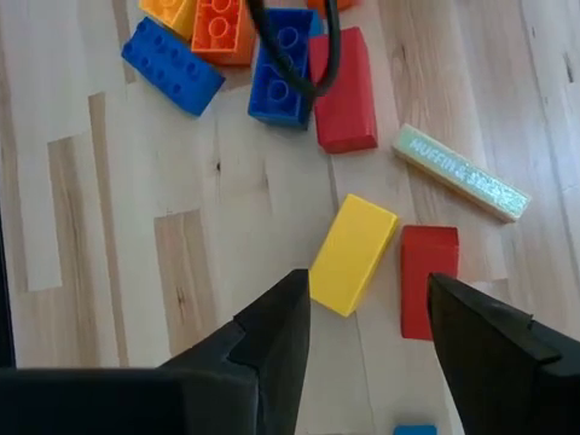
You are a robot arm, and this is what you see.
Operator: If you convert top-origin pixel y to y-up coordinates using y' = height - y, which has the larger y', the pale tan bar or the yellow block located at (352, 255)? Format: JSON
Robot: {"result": "the pale tan bar"}
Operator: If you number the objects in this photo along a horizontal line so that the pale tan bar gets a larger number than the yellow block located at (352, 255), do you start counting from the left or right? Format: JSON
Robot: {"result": "left"}
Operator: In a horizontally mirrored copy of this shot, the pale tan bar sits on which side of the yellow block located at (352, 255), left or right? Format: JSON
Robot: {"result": "left"}
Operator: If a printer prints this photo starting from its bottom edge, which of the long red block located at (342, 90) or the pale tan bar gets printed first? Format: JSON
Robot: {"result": "the pale tan bar"}
